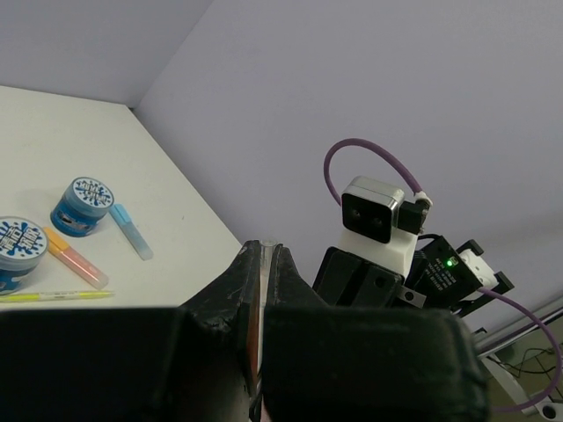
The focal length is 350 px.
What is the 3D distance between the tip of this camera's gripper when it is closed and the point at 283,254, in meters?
0.02

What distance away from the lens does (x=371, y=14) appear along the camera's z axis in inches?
27.77

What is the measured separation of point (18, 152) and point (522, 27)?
896 millimetres

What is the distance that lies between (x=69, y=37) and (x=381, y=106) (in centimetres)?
62.3

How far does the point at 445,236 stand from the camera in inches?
28.49

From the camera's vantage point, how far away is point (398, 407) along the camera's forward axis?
0.095ft

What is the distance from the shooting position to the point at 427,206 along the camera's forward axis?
25.2cm

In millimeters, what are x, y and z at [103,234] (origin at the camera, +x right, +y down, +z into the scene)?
(-293, 33, 566)

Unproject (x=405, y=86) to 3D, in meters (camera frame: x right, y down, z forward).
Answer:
(0.256, -0.262, 0.706)

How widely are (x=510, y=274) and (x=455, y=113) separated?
1.131 ft

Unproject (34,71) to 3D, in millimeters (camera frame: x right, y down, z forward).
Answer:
(-467, -270, 647)

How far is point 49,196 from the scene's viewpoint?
0.54 metres

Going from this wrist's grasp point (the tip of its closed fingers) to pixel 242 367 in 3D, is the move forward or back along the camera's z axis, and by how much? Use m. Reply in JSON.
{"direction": "back", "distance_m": 0.075}

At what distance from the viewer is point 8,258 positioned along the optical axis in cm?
36.1

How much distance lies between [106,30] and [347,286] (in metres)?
0.72

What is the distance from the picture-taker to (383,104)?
0.73m

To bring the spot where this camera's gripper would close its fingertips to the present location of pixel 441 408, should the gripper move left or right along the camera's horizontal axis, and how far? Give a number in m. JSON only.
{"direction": "right", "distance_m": 0.020}

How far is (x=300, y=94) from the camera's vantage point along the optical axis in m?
0.79

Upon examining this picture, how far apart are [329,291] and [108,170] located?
23.01 inches

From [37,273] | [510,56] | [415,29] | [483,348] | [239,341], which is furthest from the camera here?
[483,348]

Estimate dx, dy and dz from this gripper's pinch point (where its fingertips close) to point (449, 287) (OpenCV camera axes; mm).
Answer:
(150, 46, 146)

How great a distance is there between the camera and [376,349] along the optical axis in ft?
0.10

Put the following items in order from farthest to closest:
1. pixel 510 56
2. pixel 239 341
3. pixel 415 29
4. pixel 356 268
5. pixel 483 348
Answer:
pixel 483 348
pixel 415 29
pixel 510 56
pixel 356 268
pixel 239 341

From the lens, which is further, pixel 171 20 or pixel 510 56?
pixel 171 20

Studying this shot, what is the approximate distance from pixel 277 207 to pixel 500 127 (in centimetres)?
49.6

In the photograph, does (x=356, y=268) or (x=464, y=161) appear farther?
(x=464, y=161)

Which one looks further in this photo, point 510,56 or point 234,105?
point 234,105
